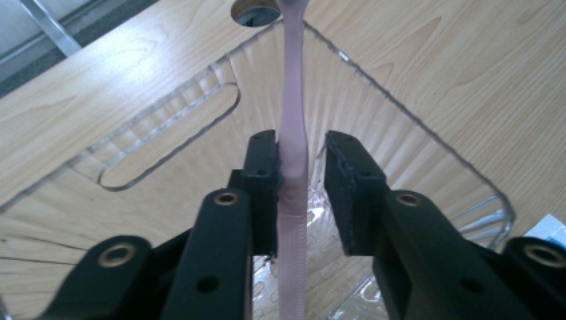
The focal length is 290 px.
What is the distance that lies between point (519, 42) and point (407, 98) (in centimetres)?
11.2

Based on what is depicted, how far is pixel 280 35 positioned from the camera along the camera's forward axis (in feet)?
0.828

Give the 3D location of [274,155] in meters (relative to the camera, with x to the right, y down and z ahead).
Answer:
(-0.003, -0.002, 0.091)

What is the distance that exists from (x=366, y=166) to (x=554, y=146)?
0.192 meters

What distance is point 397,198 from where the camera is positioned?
7.8 cm

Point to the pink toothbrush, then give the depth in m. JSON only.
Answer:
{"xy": [294, 126], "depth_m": 0.091}

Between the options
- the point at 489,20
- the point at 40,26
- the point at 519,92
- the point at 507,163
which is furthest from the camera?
the point at 40,26

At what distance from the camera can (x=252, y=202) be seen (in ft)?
0.267

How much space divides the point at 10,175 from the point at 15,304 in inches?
3.63

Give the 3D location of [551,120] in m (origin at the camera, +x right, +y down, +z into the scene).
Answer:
(0.188, -0.028, 0.201)

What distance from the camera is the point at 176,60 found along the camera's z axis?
0.809 ft

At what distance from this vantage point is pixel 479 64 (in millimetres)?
226

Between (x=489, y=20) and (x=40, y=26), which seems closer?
(x=489, y=20)

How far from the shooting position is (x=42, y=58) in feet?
3.610

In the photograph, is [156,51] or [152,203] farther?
[156,51]

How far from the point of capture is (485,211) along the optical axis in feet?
0.583

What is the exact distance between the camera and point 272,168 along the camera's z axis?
8.4 cm

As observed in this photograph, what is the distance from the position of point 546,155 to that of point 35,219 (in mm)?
343

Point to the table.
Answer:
(254,8)
